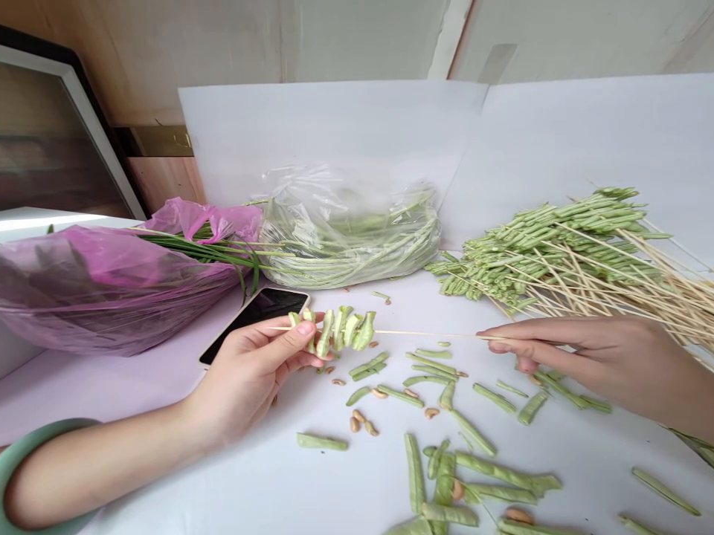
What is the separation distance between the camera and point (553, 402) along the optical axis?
255 millimetres

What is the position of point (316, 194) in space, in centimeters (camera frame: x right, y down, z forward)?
(-6.0, -14.3, 33.2)

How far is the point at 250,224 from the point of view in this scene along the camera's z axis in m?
0.309

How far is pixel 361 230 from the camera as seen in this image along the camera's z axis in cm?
44.4

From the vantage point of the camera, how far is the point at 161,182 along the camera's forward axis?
45.5 centimetres

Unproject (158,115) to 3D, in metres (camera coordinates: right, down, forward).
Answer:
(-0.396, -0.412, 0.380)

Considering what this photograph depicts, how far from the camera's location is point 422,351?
0.280 metres

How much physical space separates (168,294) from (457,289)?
0.383 metres

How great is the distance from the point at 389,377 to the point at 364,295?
5.96 inches

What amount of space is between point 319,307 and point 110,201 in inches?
23.15

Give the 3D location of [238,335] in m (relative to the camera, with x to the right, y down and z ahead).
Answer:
(-0.094, 0.073, 0.170)

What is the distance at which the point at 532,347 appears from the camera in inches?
8.27

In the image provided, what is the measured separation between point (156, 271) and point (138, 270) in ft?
0.043

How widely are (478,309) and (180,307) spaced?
0.386m

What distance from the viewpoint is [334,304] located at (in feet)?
1.124

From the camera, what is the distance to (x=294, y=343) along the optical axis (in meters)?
0.164

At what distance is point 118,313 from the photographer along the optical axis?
15.5 cm
